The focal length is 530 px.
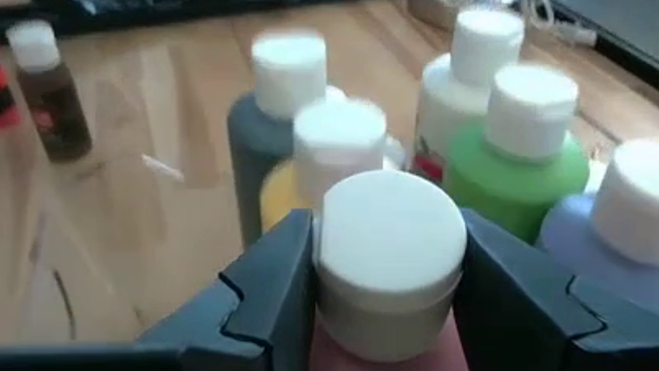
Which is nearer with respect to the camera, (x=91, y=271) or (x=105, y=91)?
(x=91, y=271)

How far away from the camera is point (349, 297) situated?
0.086 metres

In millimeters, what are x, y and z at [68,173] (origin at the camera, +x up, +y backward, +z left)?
(10, -395, 191)

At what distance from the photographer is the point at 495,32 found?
0.202 meters

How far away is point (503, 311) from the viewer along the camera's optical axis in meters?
0.077

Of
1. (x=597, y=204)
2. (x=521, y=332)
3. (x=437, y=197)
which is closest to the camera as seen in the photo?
(x=521, y=332)

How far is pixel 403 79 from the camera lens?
19.58 inches

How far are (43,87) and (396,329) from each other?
355 millimetres

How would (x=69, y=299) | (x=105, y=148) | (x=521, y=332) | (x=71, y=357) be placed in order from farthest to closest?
(x=105, y=148) → (x=69, y=299) → (x=521, y=332) → (x=71, y=357)

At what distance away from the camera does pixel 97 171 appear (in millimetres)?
396

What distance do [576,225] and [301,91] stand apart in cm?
9.9

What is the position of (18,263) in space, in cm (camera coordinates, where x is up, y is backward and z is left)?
(-4.7, -33.0, 18.8)

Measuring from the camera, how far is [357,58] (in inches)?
20.93

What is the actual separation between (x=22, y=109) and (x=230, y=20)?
241 mm

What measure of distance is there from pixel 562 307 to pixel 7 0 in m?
0.704

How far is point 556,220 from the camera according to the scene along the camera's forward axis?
161 millimetres

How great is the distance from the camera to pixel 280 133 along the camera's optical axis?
193 mm

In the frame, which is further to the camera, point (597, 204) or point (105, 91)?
point (105, 91)

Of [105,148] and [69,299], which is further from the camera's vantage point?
[105,148]

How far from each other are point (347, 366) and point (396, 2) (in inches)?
23.85

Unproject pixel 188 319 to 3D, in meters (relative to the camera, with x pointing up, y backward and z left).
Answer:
(-0.016, -0.064, 0.017)

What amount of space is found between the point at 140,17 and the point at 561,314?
59.7 cm

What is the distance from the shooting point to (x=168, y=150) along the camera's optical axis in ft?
1.364
